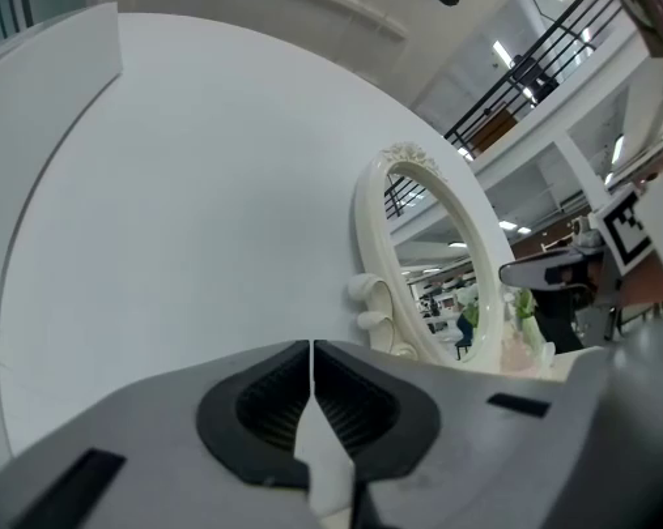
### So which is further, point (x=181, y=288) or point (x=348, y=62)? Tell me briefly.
Between point (x=348, y=62) and point (x=181, y=288), the one that lies farther from the camera is point (x=348, y=62).

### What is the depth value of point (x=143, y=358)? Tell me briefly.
From the lens, point (x=143, y=358) is about 19.5 centimetres away.

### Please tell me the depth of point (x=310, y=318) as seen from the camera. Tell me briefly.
The distance from the camera to point (x=310, y=318) is 33.3 centimetres.

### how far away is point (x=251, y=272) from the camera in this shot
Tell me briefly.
Along the camera's viewing axis, point (x=251, y=272) is 30.9 centimetres out.

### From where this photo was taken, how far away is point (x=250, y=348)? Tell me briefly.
The camera is separated from point (x=250, y=348) by 27.5 centimetres.

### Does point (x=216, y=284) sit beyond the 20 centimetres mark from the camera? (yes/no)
Yes

